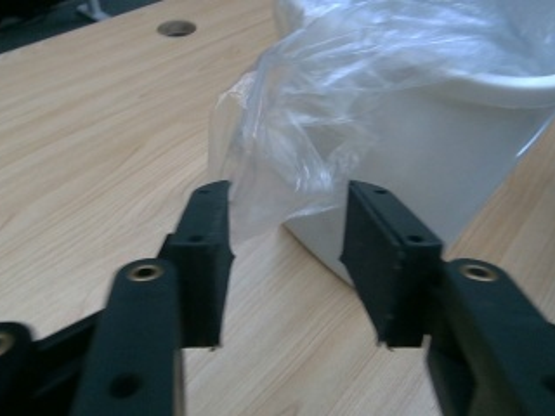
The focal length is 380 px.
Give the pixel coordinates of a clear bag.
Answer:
(306, 111)

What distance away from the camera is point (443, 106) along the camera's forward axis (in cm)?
11.8

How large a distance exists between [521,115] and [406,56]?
5.1cm

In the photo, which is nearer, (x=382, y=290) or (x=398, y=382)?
(x=382, y=290)

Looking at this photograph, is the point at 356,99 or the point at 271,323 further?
the point at 271,323

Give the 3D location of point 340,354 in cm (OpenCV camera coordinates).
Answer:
(3.6, 8.3, 21.5)

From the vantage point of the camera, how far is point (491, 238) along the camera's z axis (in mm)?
279

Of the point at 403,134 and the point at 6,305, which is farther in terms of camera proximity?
the point at 6,305

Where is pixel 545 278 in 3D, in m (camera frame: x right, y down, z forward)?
(0.179, 0.047, 0.259)

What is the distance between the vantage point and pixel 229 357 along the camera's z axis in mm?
209

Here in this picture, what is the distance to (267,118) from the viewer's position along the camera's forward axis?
0.426ft

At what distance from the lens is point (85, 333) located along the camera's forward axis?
6.6 centimetres

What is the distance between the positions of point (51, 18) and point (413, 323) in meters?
2.464

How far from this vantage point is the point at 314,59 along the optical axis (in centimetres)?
12.6

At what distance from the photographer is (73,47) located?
1.401ft

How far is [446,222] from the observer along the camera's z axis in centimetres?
17.9

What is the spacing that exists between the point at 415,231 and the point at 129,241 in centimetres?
21.8

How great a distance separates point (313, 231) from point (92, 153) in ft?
0.657
